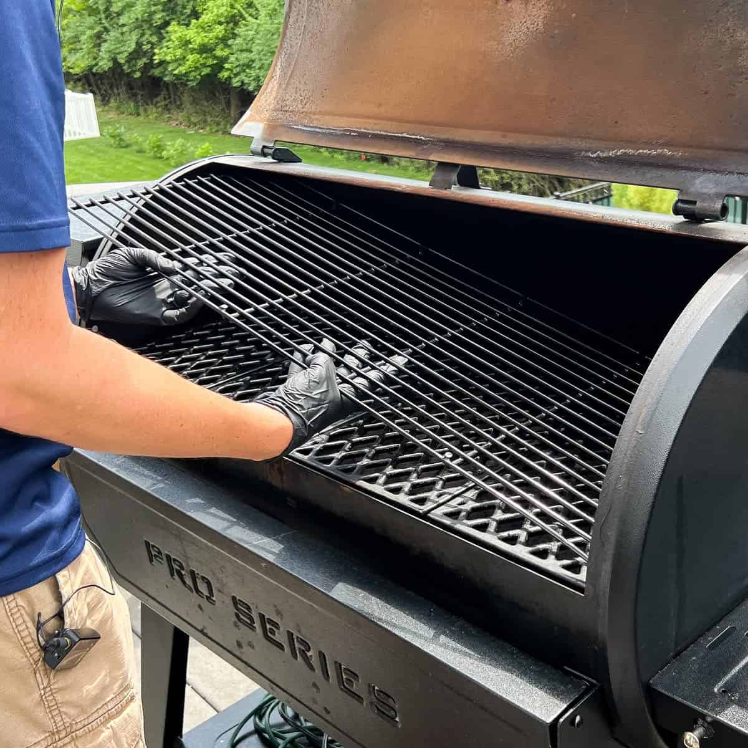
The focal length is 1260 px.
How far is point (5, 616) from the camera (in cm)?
122.6
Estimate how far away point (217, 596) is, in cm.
137.6
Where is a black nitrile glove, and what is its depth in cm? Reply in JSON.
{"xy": [141, 288], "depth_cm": 158.9}
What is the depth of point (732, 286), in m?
1.147
